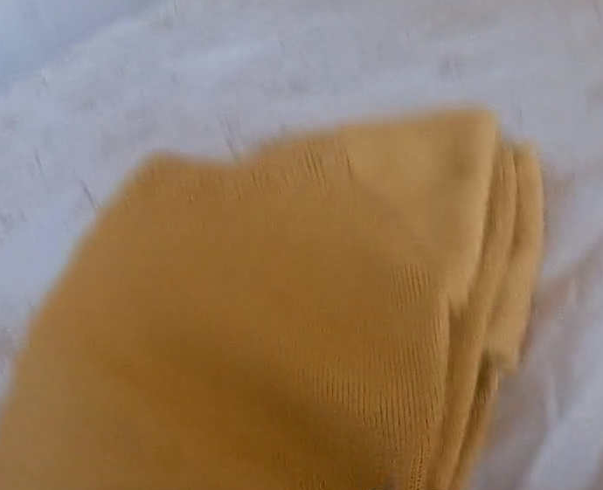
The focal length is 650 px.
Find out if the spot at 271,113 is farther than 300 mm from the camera Yes.
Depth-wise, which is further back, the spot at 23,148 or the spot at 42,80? spot at 42,80
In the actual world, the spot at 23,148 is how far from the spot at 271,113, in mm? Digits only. 343
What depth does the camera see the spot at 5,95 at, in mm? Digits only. 868
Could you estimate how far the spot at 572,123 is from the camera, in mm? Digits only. 301
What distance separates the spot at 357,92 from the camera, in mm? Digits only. 426
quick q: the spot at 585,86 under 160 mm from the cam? No.
